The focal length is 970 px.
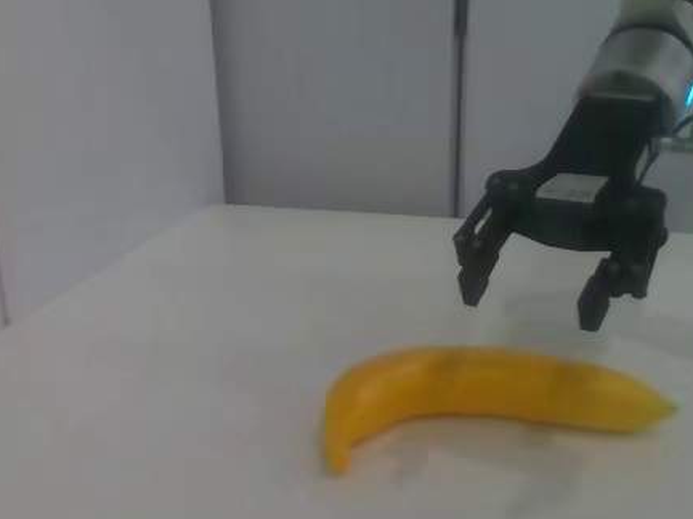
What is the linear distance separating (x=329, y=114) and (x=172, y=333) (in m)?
0.339

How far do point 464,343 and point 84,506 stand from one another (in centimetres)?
26.4

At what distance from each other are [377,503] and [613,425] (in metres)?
0.135

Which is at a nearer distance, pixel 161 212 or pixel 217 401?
pixel 217 401

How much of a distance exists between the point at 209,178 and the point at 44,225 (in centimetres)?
26.3

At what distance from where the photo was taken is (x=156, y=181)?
0.844m

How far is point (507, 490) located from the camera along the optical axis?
470 mm

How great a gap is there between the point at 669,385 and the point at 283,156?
1.587ft

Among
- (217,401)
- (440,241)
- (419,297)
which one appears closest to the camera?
(217,401)

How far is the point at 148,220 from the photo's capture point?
837mm

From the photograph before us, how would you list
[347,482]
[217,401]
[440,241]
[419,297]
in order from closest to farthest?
[347,482] < [217,401] < [419,297] < [440,241]

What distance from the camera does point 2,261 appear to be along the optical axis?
65.7 cm

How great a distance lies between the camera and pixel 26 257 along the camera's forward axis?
682 millimetres

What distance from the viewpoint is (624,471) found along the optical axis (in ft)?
1.583

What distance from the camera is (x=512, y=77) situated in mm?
855

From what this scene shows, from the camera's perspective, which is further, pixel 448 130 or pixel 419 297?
pixel 448 130

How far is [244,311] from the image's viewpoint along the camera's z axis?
68.7 centimetres

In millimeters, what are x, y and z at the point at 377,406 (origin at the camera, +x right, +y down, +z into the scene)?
(16, 78, 519)

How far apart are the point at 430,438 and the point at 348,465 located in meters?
0.050

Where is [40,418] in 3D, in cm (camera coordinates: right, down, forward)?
(-17.2, 9.0, 54.9)

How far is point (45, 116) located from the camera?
684mm

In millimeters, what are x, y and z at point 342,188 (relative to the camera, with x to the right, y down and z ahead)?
(-4, -69, 940)

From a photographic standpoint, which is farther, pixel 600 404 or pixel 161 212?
pixel 161 212
